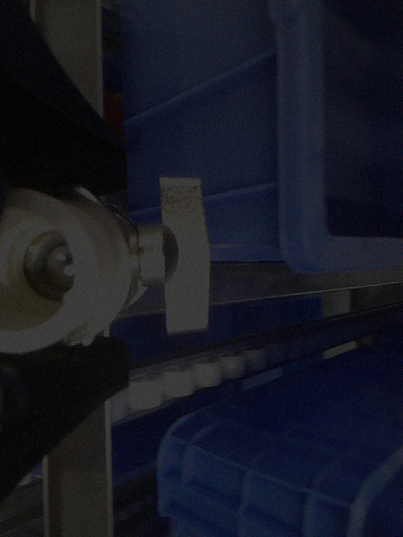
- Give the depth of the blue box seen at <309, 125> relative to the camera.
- Roughly 7.7 inches
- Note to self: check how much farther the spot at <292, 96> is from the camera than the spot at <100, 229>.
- Roughly 4.1 inches
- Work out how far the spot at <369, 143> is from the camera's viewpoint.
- Roughly 24.2 inches
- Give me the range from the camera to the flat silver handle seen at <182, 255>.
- Roughly 4.4 inches
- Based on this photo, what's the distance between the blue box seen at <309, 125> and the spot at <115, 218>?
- Roughly 5.0 inches
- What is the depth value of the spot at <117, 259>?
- Roughly 3.8 inches
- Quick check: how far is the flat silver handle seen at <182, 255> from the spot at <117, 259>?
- Roughly 0.8 inches
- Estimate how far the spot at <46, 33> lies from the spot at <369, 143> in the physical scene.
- Roughly 18.0 inches
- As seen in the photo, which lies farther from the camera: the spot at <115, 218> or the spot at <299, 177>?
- The spot at <299, 177>
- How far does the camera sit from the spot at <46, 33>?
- Roughly 12.7 inches
